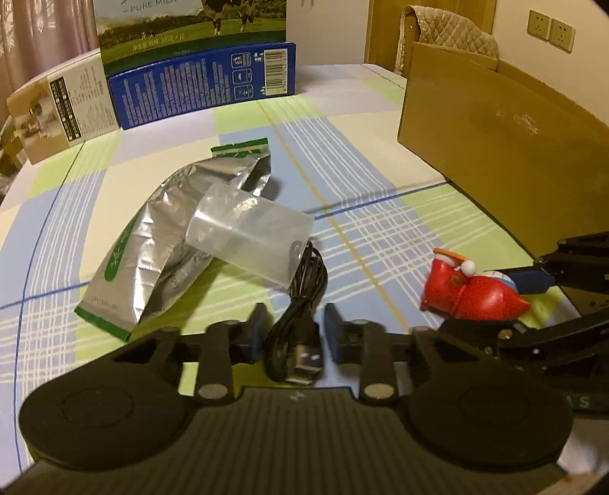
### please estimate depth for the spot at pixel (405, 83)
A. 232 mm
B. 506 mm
B

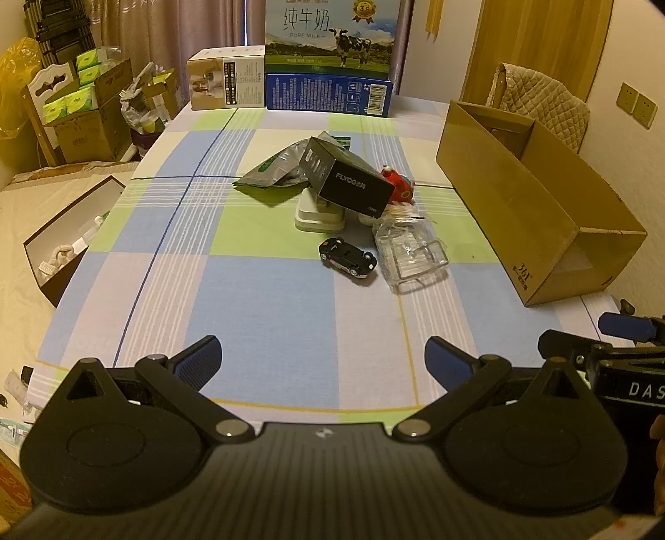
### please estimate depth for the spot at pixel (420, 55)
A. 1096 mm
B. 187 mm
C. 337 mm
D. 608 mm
A

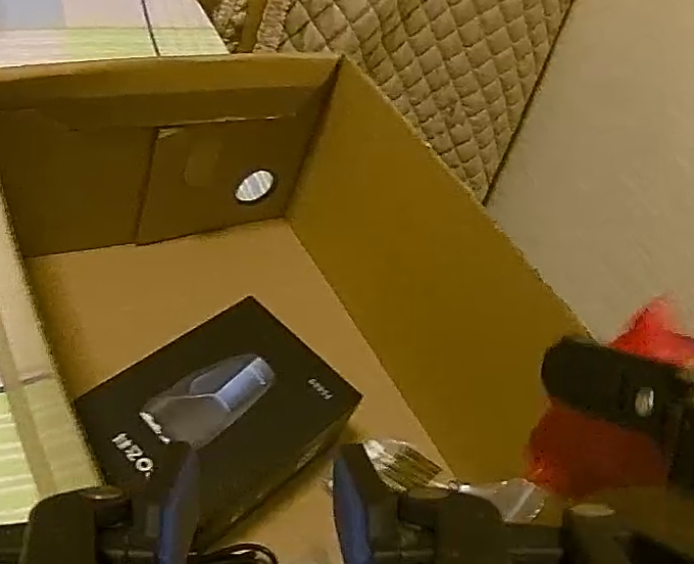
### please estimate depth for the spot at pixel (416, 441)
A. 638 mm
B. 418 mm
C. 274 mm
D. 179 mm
B

